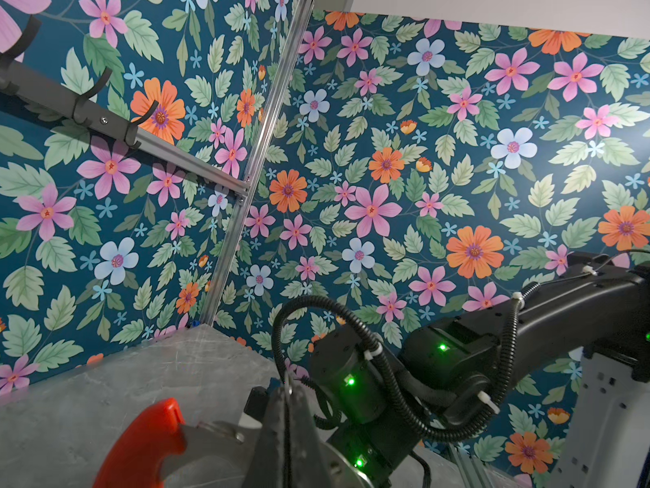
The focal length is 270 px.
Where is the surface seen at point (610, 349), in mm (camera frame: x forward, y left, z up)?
(328, -297, -104)

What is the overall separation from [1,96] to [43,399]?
38.4cm

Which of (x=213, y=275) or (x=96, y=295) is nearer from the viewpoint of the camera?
(x=96, y=295)

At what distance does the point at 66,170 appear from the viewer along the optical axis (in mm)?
350

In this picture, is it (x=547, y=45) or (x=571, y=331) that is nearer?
(x=571, y=331)

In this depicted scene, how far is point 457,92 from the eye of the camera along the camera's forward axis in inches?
28.77

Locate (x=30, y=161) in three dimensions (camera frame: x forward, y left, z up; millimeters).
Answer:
(307, 382, 101)

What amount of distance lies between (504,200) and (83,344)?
0.941 m

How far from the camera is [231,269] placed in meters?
0.828

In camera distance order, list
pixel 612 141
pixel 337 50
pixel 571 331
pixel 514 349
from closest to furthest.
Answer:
1. pixel 514 349
2. pixel 571 331
3. pixel 612 141
4. pixel 337 50

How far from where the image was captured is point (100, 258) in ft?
1.430

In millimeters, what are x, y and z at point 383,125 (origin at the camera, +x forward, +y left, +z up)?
(760, -150, 296)

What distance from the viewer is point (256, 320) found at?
31.76 inches

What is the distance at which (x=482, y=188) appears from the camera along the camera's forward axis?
2.344 ft

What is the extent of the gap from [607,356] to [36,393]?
29.31 inches

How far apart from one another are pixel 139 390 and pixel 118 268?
0.214m

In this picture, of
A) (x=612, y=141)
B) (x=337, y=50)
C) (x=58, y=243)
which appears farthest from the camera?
(x=337, y=50)

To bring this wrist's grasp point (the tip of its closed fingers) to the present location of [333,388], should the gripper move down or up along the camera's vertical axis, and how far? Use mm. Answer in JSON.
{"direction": "down", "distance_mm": 64}

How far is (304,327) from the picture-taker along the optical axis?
2.558 feet

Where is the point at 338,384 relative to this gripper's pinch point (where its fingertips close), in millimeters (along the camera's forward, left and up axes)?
(142, -23, -60)

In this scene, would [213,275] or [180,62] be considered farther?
[213,275]

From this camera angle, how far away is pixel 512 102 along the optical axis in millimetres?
708

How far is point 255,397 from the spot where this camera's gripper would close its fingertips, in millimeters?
240

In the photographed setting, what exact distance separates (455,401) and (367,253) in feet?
1.732

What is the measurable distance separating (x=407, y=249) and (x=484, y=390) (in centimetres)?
51.1

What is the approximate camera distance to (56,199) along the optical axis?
0.348 m

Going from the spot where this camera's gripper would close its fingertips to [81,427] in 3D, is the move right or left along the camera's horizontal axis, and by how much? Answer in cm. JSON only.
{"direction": "left", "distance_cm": 32.8}
